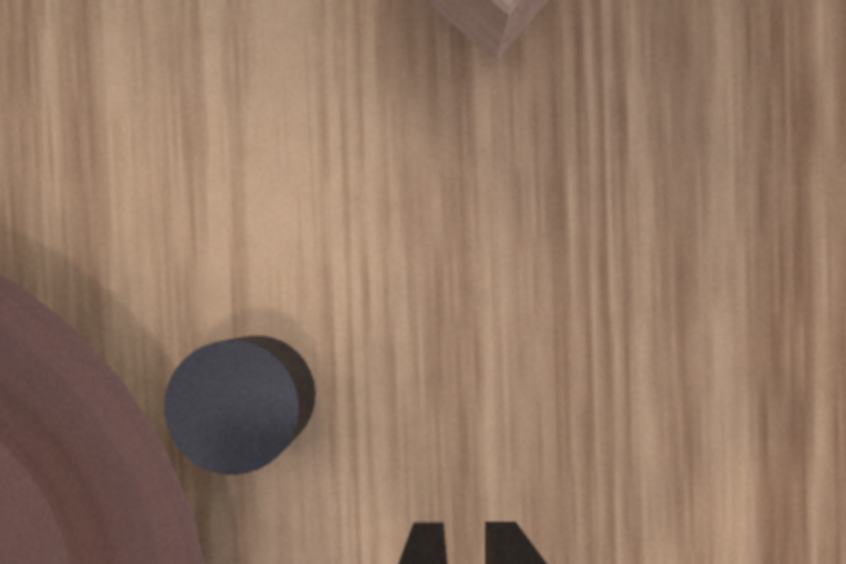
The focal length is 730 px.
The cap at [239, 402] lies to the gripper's left.
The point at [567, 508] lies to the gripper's right.
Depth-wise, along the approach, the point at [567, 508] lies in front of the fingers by 1.9 centimetres.
